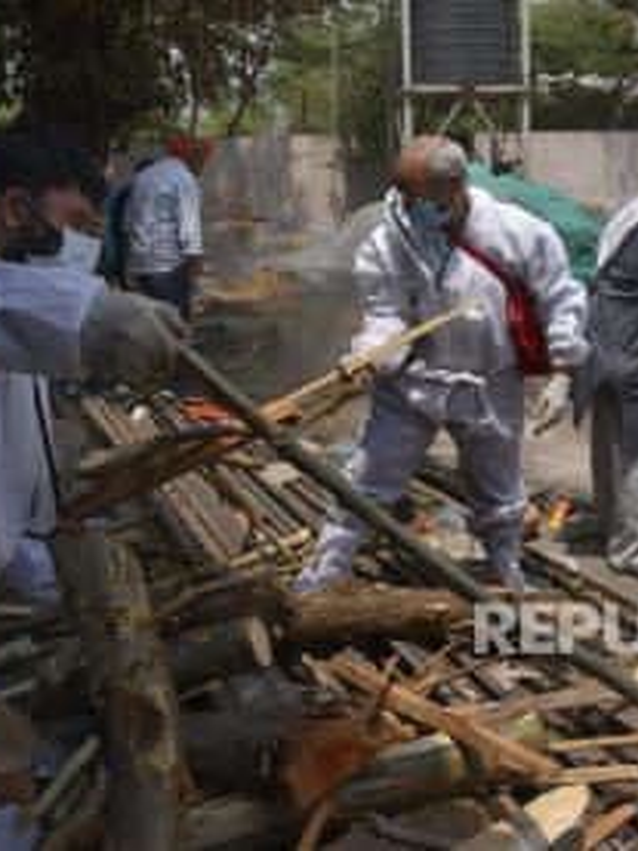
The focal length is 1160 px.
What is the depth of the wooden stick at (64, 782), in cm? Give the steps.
Edges: (99, 736), (33, 818)
Real size ≈ 25.8 cm
Size in pixels = √((99 − 33)² + (818 − 736)²) = 105 px
Distance = focal length × real size ÷ size in pixels = 1160 × 25.8 ÷ 105 = 285.0 cm
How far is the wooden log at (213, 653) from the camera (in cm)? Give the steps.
Edges: (168, 667), (272, 636)
Real size ≈ 30.0 cm
Size in pixels = √((272 − 168)² + (667 − 636)²) = 109 px
Distance = focal length × real size ÷ size in pixels = 1160 × 30.0 ÷ 109 = 319.3 cm
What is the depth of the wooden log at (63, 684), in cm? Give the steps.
Edges: (64, 639), (64, 718)
Real size ≈ 21.4 cm
Size in pixels = 718 − 639 = 79 px
Distance = focal length × real size ÷ size in pixels = 1160 × 21.4 ÷ 79 = 314.2 cm
